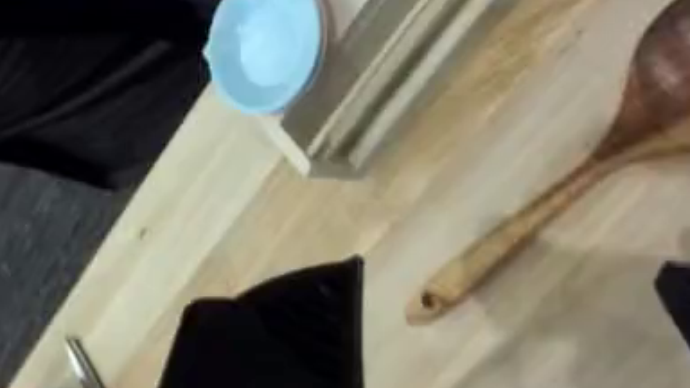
measured depth of pixel x=365, y=361 ... 397 millimeters
real distance pixel x=70, y=114 to pixel x=265, y=232 ... 665 millimeters
closer to camera (pixel x=265, y=232 vs pixel x=608, y=151) ... Pixel x=608, y=151
pixel x=148, y=130 depth (from camera) ... 1145 millimeters
pixel x=505, y=239/pixel x=49, y=270 closer to camera ... Pixel x=505, y=239
camera range to pixel x=70, y=114 ... 992 millimeters
